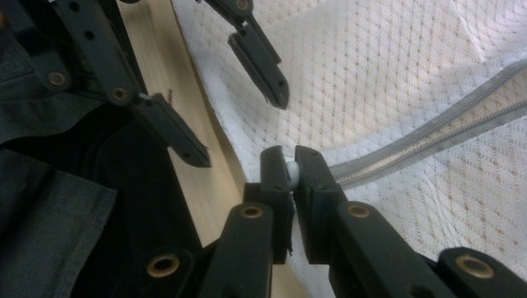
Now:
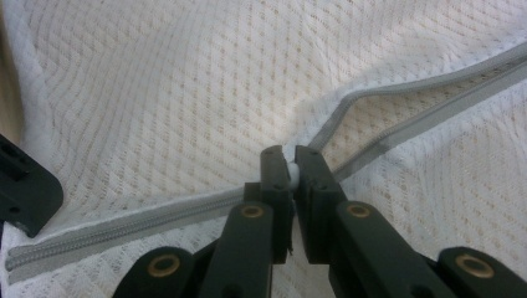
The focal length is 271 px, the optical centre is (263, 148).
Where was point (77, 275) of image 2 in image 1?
hidden
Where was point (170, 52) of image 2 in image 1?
[321, 33]
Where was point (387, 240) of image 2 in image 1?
on the gripper
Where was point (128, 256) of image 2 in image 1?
hidden
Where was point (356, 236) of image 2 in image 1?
on the gripper
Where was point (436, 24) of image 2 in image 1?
out of view
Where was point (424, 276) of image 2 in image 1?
on the gripper
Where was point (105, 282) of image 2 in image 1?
hidden
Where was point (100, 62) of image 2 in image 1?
hidden
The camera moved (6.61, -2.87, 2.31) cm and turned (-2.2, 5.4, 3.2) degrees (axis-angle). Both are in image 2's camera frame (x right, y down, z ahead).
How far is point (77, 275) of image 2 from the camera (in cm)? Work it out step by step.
Match in image 1: hidden, so can't triangulate
Estimated depth ≈ 9.3 cm
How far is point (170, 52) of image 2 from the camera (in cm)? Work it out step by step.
Match in image 1: (321, 33)
Lens distortion: small
Corrected for the turn = (321, 33) rotated by (2.2, -5.4, -3.2) degrees = (289, 20)
Disparity in x = 289 - 170 = 119 px
Pixels from centre = 289 - 263 = 26 px
Depth = (focal length · move right - pixels from centre · move ahead) / disparity = (271 · 6.61 - 26 · 2.31) / 119 = (1791.31 - 60.06) / 119 = 1731.25 / 119 = 14.5 cm
